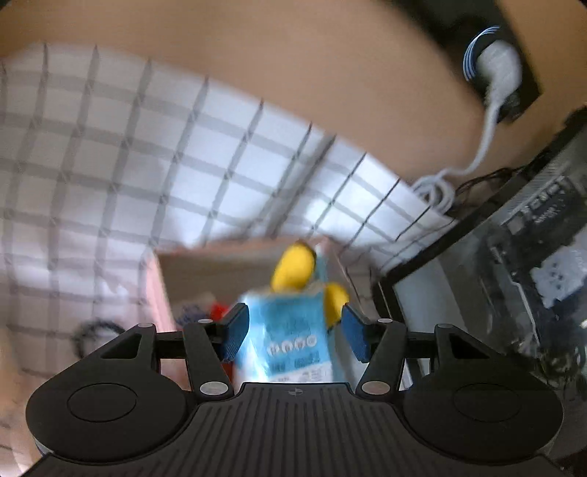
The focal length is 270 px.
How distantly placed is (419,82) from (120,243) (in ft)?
0.981

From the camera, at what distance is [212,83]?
174mm

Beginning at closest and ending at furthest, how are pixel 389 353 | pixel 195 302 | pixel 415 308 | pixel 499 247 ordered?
pixel 389 353 < pixel 195 302 < pixel 499 247 < pixel 415 308

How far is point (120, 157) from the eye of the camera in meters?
0.176

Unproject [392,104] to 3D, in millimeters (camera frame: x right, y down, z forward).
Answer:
(89, -130, 223)

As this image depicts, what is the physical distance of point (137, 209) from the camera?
0.637 ft

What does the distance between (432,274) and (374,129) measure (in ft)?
0.679

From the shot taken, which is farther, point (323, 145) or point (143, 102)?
point (323, 145)

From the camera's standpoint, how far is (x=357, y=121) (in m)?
0.233

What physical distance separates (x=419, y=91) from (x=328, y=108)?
9.4cm

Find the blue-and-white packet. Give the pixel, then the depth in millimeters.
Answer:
(290, 337), 170 millimeters

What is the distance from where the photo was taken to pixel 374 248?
0.348 metres

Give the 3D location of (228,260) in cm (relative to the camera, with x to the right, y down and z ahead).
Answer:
(-6.1, 1.6, 24.0)

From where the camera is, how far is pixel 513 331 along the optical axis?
9.13 inches

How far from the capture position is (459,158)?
0.289m

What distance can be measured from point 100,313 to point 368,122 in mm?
300

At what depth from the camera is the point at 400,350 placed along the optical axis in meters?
0.078

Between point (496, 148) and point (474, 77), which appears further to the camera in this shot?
point (496, 148)
